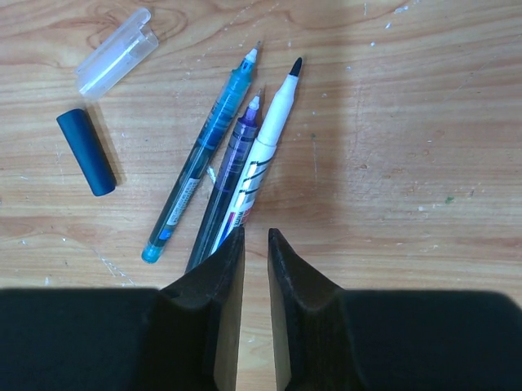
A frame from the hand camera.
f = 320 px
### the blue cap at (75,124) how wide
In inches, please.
Approximately 0.5 inches.

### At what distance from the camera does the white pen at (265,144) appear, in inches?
Approximately 5.3 inches.

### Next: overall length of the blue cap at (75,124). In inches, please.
Approximately 1.6 inches.

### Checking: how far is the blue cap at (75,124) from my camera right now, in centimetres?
Approximately 14.3 centimetres.

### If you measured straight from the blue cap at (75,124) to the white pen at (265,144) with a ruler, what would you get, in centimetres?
Approximately 8.7 centimetres.

